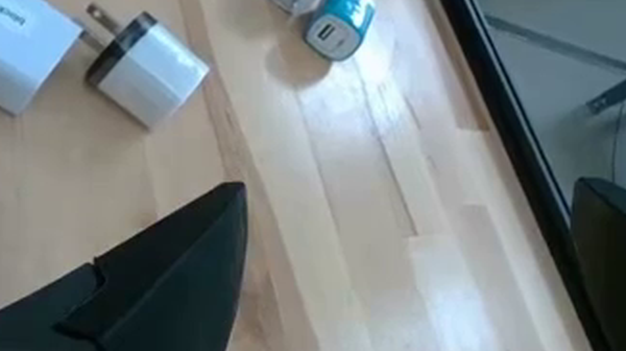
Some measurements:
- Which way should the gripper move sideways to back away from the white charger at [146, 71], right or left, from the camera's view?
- Right.
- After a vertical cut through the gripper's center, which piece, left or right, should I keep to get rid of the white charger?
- Right.
